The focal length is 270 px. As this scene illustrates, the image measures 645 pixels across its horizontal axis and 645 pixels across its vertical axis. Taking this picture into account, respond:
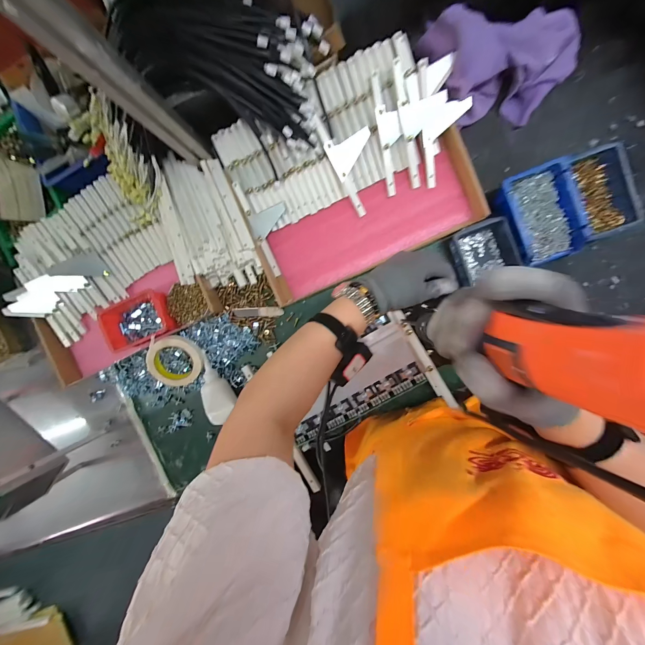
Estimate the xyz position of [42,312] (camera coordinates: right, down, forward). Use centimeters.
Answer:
(-67.1, -2.5, 65.5)

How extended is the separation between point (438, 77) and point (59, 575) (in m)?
1.60

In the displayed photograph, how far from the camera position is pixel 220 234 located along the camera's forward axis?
1.792 ft

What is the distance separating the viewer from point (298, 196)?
0.55 m

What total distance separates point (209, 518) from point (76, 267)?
68.6 centimetres

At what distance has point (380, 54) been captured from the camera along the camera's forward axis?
0.46 m

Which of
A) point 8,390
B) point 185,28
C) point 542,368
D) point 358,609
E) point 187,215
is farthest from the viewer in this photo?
point 8,390

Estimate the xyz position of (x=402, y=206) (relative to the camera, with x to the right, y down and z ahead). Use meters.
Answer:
(0.158, -0.229, 0.540)

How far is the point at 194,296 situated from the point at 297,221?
0.916ft

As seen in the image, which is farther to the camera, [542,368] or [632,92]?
[632,92]

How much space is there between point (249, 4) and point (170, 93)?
0.17 metres

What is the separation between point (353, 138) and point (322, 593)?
0.60 meters

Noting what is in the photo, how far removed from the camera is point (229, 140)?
1.697 feet

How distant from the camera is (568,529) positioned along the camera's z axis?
16.3 centimetres

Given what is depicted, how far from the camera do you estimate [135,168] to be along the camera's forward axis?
504 millimetres

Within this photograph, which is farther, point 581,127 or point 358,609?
point 581,127

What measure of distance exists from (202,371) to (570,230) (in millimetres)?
753

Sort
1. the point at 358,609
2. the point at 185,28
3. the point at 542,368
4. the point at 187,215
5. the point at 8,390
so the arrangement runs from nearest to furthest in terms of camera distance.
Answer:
the point at 542,368
the point at 358,609
the point at 185,28
the point at 187,215
the point at 8,390

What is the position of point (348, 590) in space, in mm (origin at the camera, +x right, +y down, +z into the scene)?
(17, 178, 181)

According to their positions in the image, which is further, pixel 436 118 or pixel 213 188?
pixel 213 188

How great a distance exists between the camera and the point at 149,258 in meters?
0.62

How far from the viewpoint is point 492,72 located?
1.425 feet

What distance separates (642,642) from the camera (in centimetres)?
13.7
